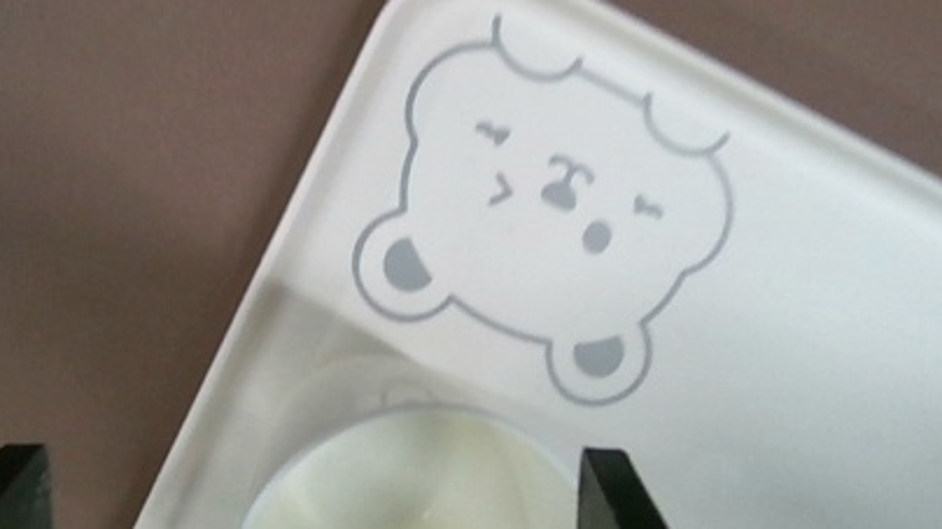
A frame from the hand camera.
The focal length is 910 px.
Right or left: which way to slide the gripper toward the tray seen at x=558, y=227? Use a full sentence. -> From the hand's current position, the tray seen at x=558, y=227 is to the right.
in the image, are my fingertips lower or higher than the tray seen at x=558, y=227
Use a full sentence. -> In the image, the fingertips appear lower than the tray seen at x=558, y=227.
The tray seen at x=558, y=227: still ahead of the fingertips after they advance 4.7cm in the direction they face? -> Yep.
